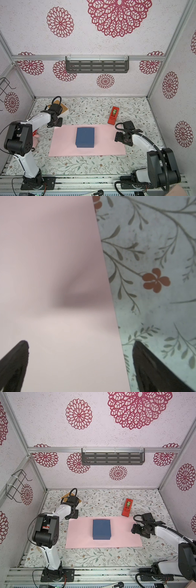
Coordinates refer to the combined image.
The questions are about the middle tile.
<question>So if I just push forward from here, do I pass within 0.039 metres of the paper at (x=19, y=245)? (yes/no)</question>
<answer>No</answer>
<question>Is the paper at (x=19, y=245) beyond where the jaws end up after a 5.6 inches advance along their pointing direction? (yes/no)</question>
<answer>No</answer>
